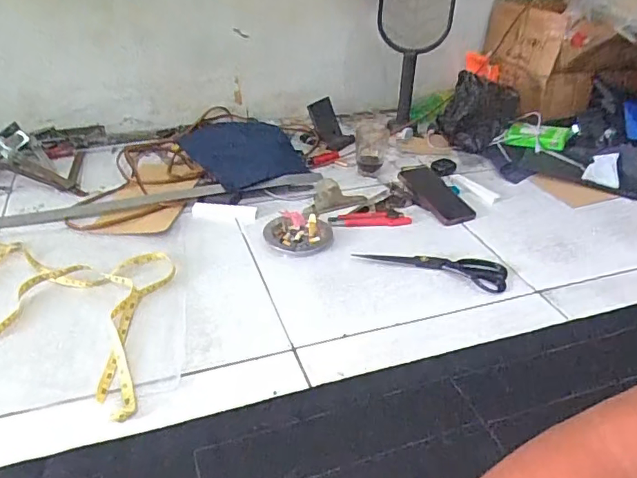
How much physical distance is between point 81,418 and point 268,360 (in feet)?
0.73

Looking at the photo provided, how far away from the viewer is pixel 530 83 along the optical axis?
1257 mm

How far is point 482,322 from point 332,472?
1.071 ft

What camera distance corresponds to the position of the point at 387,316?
749mm

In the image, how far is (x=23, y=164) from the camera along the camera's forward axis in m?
1.03

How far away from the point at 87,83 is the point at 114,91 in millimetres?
60

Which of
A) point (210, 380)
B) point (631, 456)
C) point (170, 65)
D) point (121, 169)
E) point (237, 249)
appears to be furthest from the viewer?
point (170, 65)

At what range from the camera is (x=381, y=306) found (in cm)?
76.6

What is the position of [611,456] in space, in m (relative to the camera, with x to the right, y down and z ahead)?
(0.161, 0.119, 0.287)

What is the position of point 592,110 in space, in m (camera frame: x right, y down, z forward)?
(0.692, -0.325, 1.321)

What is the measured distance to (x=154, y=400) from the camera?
603 millimetres

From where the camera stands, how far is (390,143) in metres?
1.25

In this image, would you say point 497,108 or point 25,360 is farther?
point 497,108

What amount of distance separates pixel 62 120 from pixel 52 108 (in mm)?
35

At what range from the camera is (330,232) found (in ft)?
2.96

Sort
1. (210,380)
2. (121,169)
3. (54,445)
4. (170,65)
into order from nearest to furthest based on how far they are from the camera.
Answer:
(54,445) → (210,380) → (121,169) → (170,65)

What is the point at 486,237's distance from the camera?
0.94 metres

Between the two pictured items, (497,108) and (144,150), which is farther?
(497,108)

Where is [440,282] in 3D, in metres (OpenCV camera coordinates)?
(0.191, 0.069, 0.816)

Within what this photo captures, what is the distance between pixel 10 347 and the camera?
655mm

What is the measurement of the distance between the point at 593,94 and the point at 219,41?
932 mm

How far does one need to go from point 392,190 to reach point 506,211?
224mm

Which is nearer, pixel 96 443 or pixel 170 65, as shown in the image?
pixel 96 443
